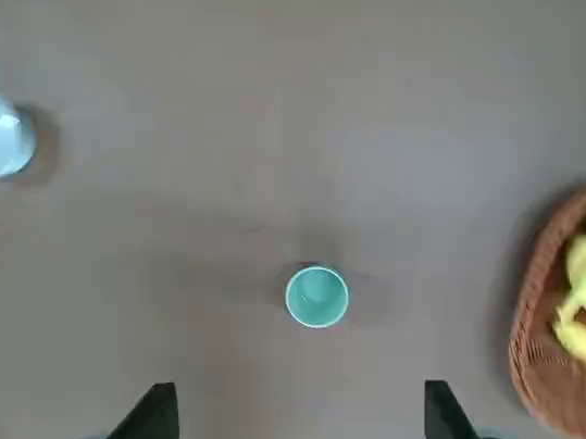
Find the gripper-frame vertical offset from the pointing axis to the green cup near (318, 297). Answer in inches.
3.2 inches down
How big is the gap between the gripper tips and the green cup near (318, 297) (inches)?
17.3 inches
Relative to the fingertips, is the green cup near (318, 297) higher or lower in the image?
higher
